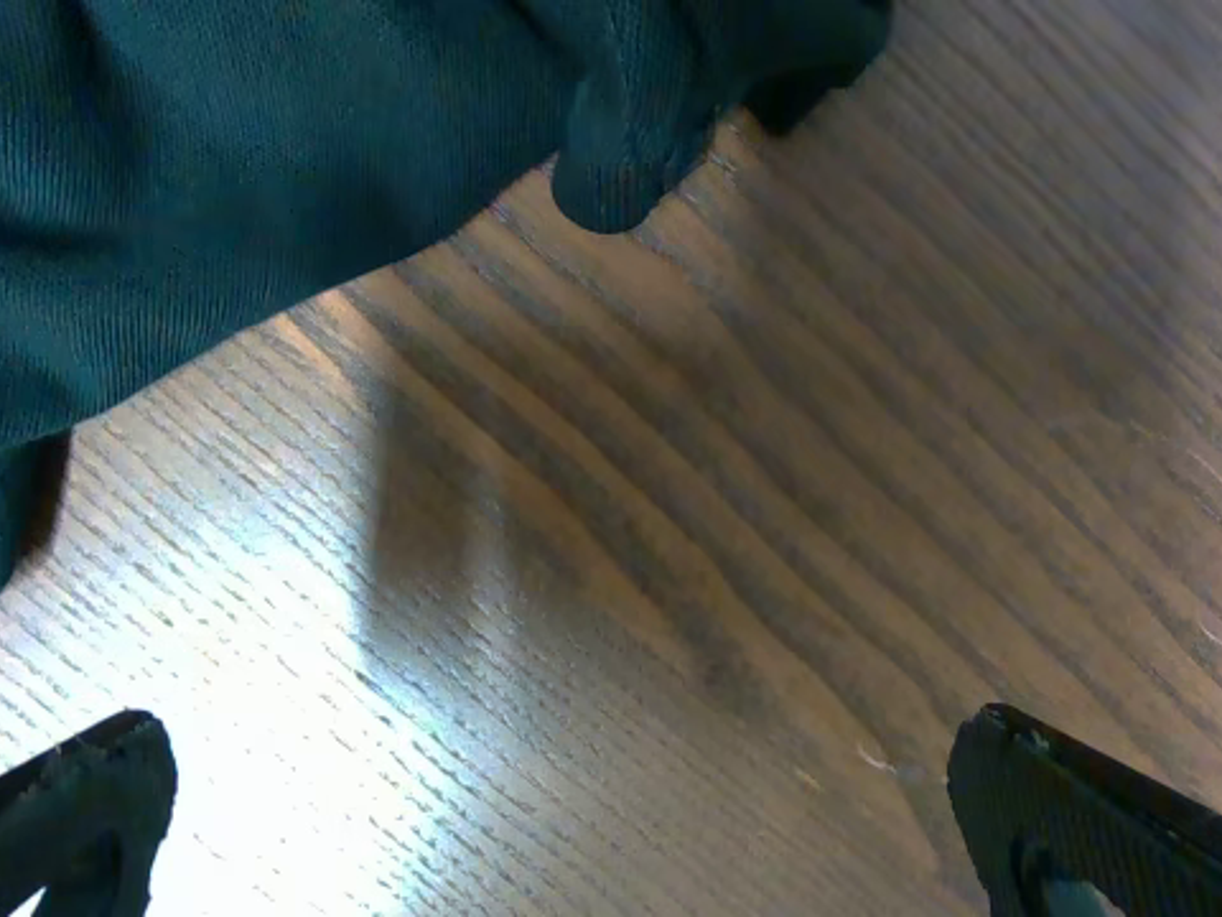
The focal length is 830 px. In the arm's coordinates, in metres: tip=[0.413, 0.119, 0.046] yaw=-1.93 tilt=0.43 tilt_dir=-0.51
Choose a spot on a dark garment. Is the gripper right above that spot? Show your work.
Dark garment: at (64, 179)
Going straight down, the gripper lands at: (539, 636)
Offset right in the image ≈ -0.074 m
Offset up in the image ≈ 0.074 m
Image right, in the arm's axes = (cos(yaw), sin(yaw)) = (cos(-1.93), sin(-1.93)) = (-0.352, -0.936)
Image up, in the arm's axes = (-sin(yaw), cos(yaw)) = (0.936, -0.352)
Move = offset right * image right + offset up * image up = -0.074 * (-0.352, -0.936) + 0.074 * (0.936, -0.352) = (0.095, 0.043) m
New position = tip + move = (0.413, 0.119) + (0.095, 0.043) = (0.508, 0.162) m
Length of the move = sqrt(0.095^2 + 0.043^2) = 0.104 m
Lined up (within 0.02 m)? 0.104 >= 0.02, so no
